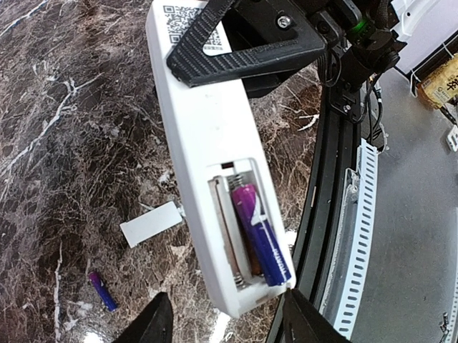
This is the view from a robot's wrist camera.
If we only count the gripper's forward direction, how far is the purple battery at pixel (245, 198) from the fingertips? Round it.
In the gripper's forward direction, the gap from the tips to the purple battery at pixel (245, 198) measures 2 centimetres.

